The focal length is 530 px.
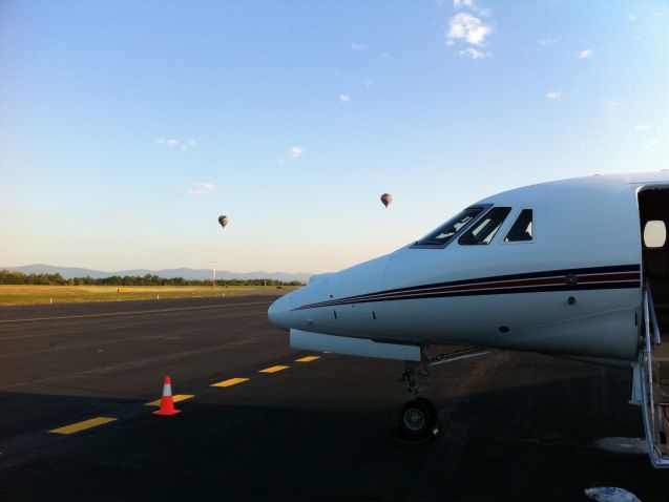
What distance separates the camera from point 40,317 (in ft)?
93.5

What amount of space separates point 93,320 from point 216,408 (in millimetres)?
20165

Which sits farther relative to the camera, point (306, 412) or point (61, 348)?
point (61, 348)

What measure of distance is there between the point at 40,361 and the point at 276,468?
10934mm

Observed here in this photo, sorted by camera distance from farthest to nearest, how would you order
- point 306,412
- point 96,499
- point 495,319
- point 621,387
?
point 621,387 → point 306,412 → point 495,319 → point 96,499

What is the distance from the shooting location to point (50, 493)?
5448 mm

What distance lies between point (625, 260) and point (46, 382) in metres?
11.4

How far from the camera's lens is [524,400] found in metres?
9.68

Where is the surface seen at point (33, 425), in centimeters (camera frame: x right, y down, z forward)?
(-461, 268, 804)

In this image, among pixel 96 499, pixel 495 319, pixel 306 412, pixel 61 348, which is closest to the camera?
pixel 96 499

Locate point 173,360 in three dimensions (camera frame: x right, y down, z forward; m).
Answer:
(-4.42, 3.02, 14.46)

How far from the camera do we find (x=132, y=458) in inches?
258

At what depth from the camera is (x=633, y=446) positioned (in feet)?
22.6

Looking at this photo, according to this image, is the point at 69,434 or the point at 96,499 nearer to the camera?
the point at 96,499

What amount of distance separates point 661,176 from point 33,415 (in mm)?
9938

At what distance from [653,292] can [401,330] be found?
4.45m

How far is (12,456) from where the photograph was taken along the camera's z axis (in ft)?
21.7

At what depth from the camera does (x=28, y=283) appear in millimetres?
79424

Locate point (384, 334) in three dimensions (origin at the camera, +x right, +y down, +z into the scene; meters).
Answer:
(0.68, 1.12, 7.05)

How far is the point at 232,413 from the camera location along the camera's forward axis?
28.9ft

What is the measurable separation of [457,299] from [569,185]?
6.64 ft

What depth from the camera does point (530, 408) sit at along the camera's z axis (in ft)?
29.8
